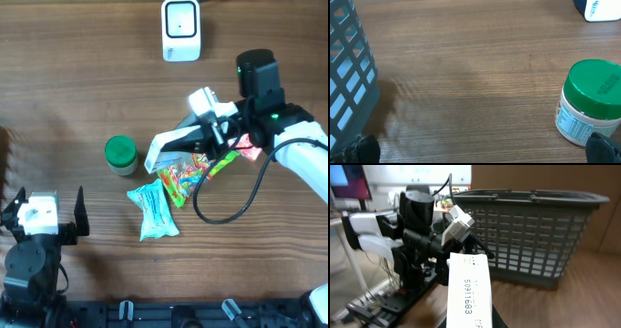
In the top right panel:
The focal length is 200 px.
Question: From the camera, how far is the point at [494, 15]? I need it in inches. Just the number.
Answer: 19.2

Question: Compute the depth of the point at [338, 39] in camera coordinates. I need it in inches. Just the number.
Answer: 8.6

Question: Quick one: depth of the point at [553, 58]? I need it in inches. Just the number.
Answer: 14.0

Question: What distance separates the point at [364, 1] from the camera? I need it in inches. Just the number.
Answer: 23.8

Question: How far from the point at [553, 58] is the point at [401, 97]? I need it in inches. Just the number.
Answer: 10.6

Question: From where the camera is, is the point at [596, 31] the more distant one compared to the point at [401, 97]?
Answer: Yes.

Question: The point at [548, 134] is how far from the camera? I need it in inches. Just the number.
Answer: 10.0

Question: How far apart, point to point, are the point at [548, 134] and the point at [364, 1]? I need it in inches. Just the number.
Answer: 24.8

